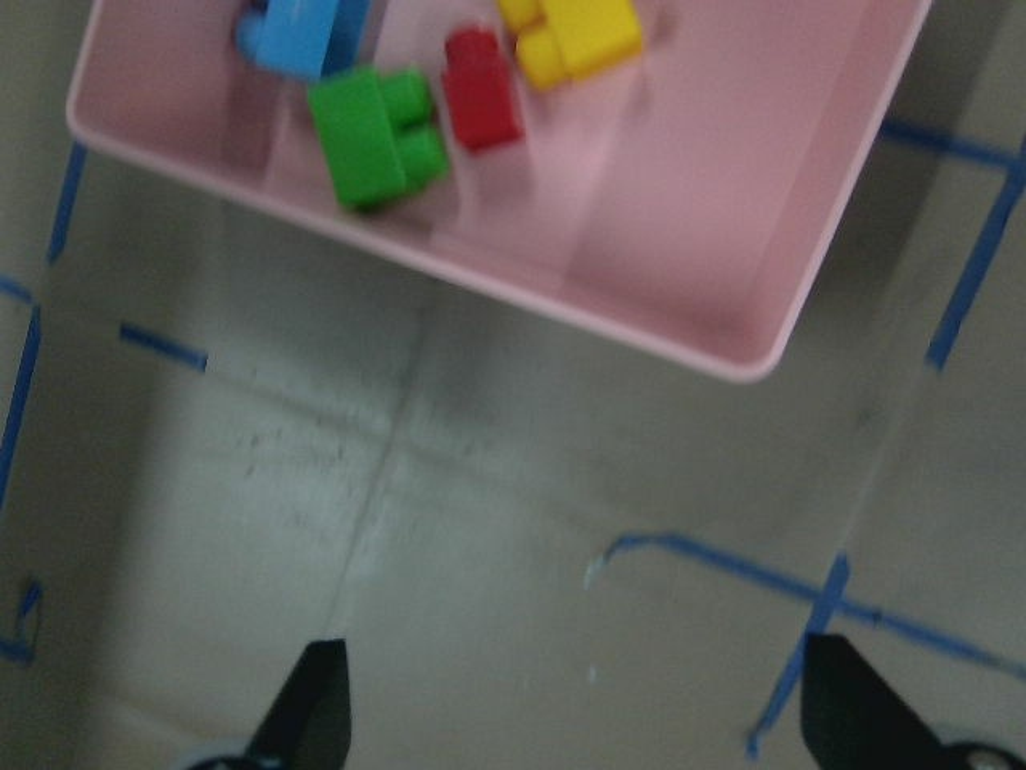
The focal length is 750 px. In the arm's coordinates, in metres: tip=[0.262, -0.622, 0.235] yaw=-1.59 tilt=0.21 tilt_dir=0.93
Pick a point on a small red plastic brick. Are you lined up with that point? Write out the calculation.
Small red plastic brick: at (478, 84)
Going straight down, the gripper lands at: (619, 494)
Gap right in the picture ≈ -0.060 m
Gap up in the picture ≈ 0.205 m
Picture right, in the arm's axes = (cos(yaw), sin(yaw)) = (cos(-1.59), sin(-1.59)) = (-0.019, -1.000)
Picture up, in the arm's axes = (-sin(yaw), cos(yaw)) = (1.000, -0.019)
Move = gap right · picture right + gap up · picture up = -0.060 · (-0.019, -1.000) + 0.205 · (1.000, -0.019) = (0.206, 0.056) m
New position = tip + move = (0.262, -0.622) + (0.206, 0.056) = (0.468, -0.566) m
Length of the move = √(0.206² + 0.056²) = 0.213 m
Lined up (within 0.02 m)? 0.213 ≥ 0.02, so no
